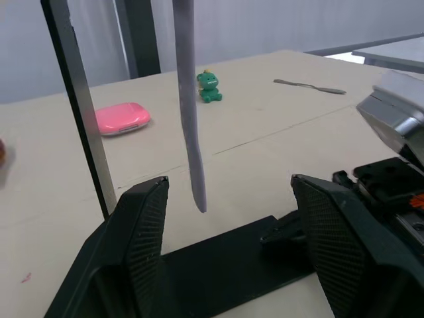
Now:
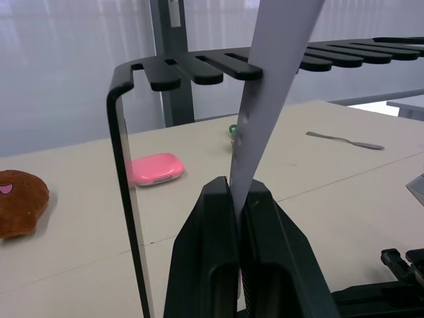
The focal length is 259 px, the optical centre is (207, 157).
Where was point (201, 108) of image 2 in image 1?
[167, 58]
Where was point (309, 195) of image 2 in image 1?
[274, 137]
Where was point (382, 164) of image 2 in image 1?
[343, 107]
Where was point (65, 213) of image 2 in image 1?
[26, 166]
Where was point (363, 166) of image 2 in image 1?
[326, 109]
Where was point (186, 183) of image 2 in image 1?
[153, 131]
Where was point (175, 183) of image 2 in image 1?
[142, 131]
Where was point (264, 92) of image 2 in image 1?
moved
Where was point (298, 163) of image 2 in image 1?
[265, 108]
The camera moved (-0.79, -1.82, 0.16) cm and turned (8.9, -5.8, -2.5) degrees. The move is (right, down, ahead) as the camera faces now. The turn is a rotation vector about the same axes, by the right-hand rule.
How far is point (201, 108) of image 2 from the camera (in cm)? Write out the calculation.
Same point in image 1: (167, 58)
Lens distortion: small
With the camera's turn undone = (167, 58) rotated by (-8.9, 5.8, 2.5) degrees = (198, 102)
Parallax in y = 102 - 108 = -6 px, too small to triangulate
Estimated depth ≈ 82.5 cm
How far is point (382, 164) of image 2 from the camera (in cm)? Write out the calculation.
Same point in image 1: (343, 107)
Lens distortion: too large to triangulate
Estimated depth ≈ 37.8 cm
